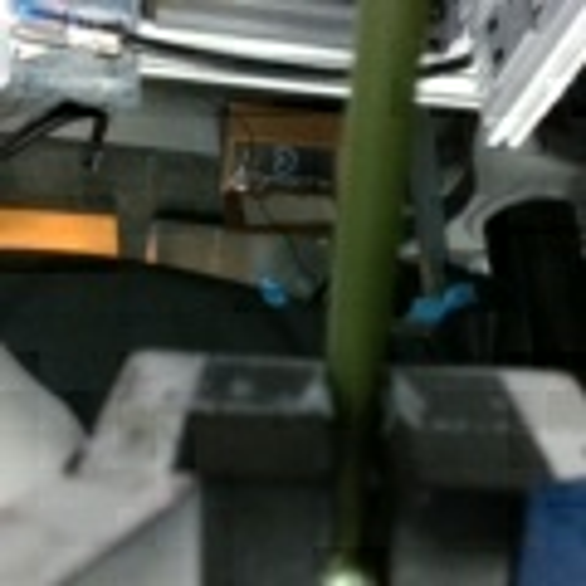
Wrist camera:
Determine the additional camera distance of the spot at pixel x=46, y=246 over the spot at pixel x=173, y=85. 0.58 m.
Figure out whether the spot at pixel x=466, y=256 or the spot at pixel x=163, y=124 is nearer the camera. The spot at pixel x=163, y=124.
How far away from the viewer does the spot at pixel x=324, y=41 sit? 0.58 m.
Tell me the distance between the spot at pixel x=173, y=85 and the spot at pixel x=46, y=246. 0.81 m.
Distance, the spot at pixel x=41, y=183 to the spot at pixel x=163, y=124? 0.54 m.
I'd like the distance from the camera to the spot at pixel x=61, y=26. 0.44 m.
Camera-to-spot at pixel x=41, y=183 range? 2.04 m.
